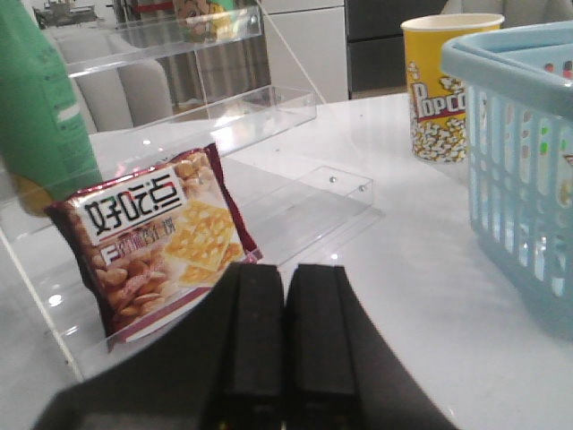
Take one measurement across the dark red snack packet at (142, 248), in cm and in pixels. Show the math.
Physical span: about 13.7 cm
Edge pixels: (82, 277), (236, 205)
Span in pixels = sqrt((236 - 82)^2 + (277 - 205)^2) = 170 px
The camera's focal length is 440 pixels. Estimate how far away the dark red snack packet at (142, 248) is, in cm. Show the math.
Distance from the camera = focal length * physical span / span in pixels = 440 * 13.7 / 170 = 35.5 cm
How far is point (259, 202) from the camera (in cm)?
55.5
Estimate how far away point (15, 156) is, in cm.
32.7
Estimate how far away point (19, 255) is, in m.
0.50
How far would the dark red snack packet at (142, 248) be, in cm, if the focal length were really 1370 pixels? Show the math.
Distance from the camera = focal length * physical span / span in pixels = 1370 * 13.7 / 170 = 110.4 cm
